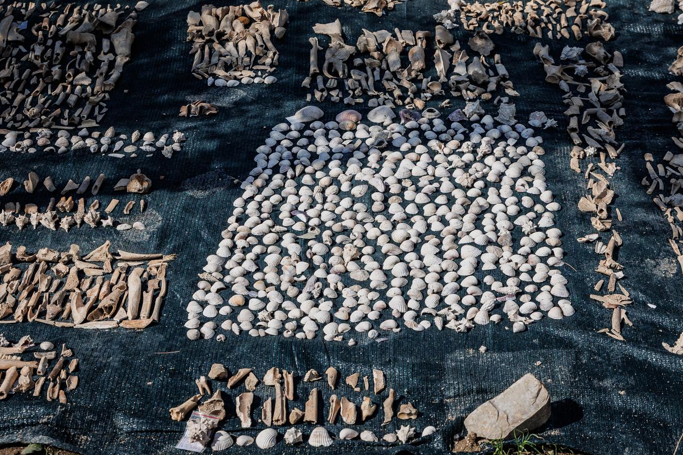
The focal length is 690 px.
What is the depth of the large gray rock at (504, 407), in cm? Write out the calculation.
Edge pixels: (470, 433), (542, 383)
Physical size ~ 37.2 cm
Size in the image = sqrt((542 - 470)**2 + (433 - 383)**2) = 88 px
Depth = focal length * physical size / size in the image = 690 * 37.2 / 88 = 291.7 cm
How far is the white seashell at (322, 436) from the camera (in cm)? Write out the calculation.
Edge pixels: (308, 439), (333, 439)
Physical size ~ 10.8 cm
Size in the image = 333 - 308 = 25 px
Depth = focal length * physical size / size in the image = 690 * 10.8 / 25 = 298.1 cm
